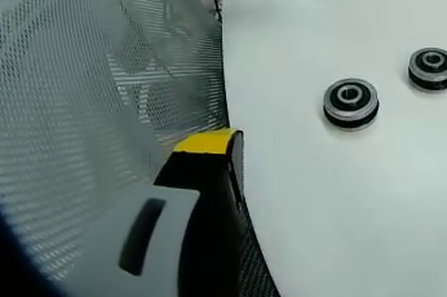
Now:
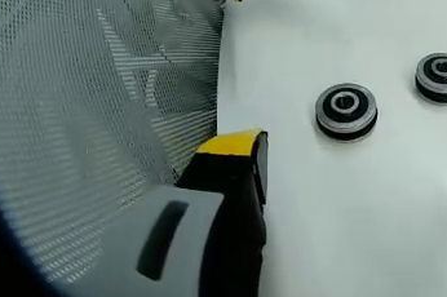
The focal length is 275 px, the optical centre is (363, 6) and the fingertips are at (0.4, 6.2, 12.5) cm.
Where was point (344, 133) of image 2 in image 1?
[350, 121]
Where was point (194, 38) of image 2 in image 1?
[192, 52]
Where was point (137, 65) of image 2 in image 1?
[143, 79]
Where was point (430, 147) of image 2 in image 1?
[428, 129]
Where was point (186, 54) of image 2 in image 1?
[186, 69]
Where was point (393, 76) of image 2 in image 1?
[388, 69]
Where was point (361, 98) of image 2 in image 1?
[363, 90]
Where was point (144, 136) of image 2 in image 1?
[147, 146]
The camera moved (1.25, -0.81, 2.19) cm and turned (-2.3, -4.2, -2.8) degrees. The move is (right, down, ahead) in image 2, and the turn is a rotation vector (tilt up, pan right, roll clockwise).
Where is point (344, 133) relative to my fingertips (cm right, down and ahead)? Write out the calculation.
Match in image 1: (350, 121)
Lens distortion: too large to triangulate
Estimated depth: about 16.2 cm
Right of the camera: about -1.2 cm
Down from the camera: about 8.1 cm
Offset = (right, down, depth) - fingertips = (-1.2, 8.1, 16.2) - (0.4, 6.2, 12.5) = (-1.6, 1.9, 3.7) cm
Is that point where the fingertips would close? no
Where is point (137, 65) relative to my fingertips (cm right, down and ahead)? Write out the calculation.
Match in image 1: (143, 79)
Lens distortion: too large to triangulate
Estimated depth: about 15.6 cm
Right of the camera: about -17.6 cm
Down from the camera: about 4.5 cm
Offset = (right, down, depth) - fingertips = (-17.6, 4.5, 15.6) - (0.4, 6.2, 12.5) = (-18.0, -1.7, 3.1) cm
Is that point where the fingertips would close? no
